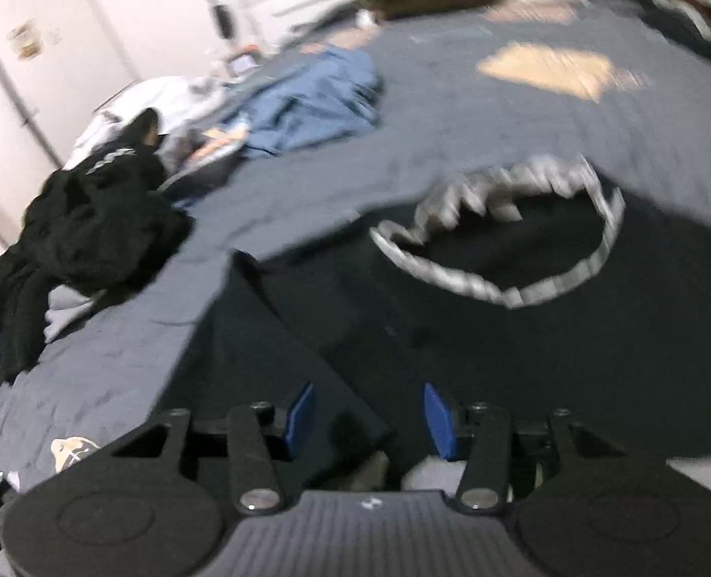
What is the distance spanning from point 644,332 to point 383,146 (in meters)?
0.319

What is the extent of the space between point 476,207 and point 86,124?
225.8 cm

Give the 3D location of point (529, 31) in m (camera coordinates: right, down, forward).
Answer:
(0.357, -0.545, 0.589)

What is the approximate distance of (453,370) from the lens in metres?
0.188

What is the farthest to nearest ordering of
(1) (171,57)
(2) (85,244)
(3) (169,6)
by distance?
1. (1) (171,57)
2. (3) (169,6)
3. (2) (85,244)

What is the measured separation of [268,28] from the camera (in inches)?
54.64

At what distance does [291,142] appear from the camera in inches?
18.23

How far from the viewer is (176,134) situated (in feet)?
1.861

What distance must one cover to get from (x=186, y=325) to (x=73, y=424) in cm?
16.5

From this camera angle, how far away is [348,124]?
1.472 feet

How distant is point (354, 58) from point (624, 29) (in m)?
0.621

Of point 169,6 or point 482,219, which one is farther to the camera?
point 169,6

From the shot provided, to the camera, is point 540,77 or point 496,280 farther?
point 540,77

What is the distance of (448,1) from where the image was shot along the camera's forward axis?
82.8 cm

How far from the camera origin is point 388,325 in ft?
0.713

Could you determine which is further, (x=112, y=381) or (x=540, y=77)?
(x=540, y=77)

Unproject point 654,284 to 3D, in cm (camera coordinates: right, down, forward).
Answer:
(17.5, -0.4, 17.0)

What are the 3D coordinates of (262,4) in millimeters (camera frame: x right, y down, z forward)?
(-434, -1281, 1299)

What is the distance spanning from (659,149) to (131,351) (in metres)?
0.541

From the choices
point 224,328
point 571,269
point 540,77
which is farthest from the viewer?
point 540,77

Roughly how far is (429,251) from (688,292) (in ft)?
0.561

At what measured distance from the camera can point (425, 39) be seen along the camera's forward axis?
684 mm

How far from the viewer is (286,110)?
0.503 meters
